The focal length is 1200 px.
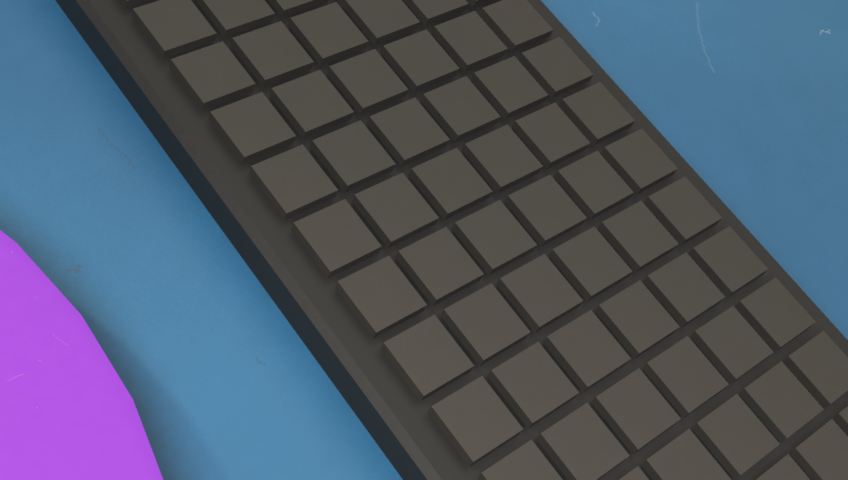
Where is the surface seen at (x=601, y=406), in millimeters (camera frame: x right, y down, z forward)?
(43, 40, 291)

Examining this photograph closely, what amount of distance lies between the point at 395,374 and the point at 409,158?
0.208ft

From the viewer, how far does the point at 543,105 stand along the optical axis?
1.132ft

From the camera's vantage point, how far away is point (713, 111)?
15.19 inches

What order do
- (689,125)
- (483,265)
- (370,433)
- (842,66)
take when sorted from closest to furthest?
1. (370,433)
2. (483,265)
3. (689,125)
4. (842,66)

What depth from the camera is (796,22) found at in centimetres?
42.4

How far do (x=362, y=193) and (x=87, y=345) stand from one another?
82mm

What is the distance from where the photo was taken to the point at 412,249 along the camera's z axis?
11.80 inches

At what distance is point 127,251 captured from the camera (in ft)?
0.97

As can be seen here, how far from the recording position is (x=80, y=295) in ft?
0.94

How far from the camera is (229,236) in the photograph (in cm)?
30.3

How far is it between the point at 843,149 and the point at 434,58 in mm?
147

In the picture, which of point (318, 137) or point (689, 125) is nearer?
point (318, 137)

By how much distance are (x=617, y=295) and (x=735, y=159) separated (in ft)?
0.30

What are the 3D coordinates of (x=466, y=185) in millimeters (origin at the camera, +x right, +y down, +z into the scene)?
(11, -14, 316)

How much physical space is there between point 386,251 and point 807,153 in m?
0.16

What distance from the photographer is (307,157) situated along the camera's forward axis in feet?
1.00

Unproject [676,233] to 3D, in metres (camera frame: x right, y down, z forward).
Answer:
(0.069, -0.002, 0.330)

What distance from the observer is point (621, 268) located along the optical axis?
0.32 metres

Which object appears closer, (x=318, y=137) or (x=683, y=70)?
(x=318, y=137)

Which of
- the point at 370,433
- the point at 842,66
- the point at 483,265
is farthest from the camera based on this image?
the point at 842,66
